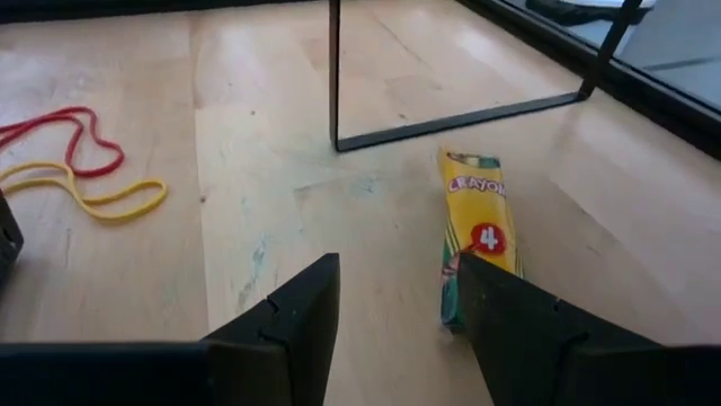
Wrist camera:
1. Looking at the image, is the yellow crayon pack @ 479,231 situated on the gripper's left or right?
Right.
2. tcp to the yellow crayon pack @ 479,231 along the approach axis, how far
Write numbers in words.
Four centimetres.
